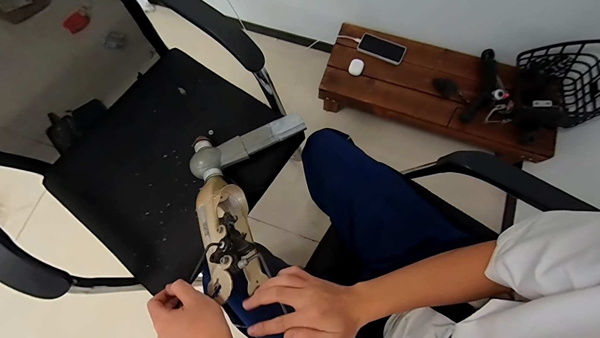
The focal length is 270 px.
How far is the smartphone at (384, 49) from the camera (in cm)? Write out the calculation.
Edge pixels: (359, 40), (403, 57)
Actual size across the line of sight ≈ 17.2 cm
Size in the image = √((403 − 359)² + (57 − 40)²) = 47 px
Depth = focal length × actual size / size in the image = 270 × 17.2 / 47 = 98.8 cm
